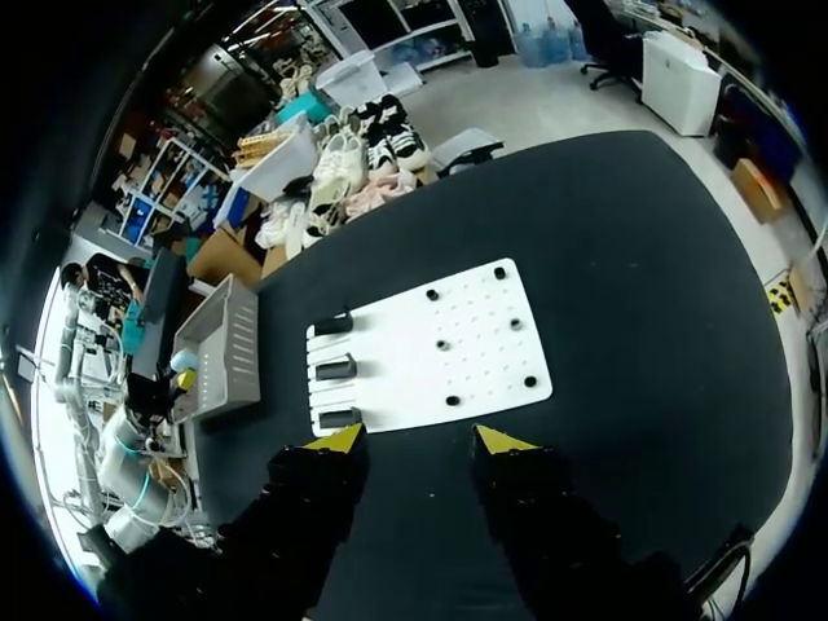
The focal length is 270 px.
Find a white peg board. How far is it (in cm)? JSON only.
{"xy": [406, 378], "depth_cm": 30.1}
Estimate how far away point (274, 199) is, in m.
0.909
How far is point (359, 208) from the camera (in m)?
0.675
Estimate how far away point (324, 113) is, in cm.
96.2
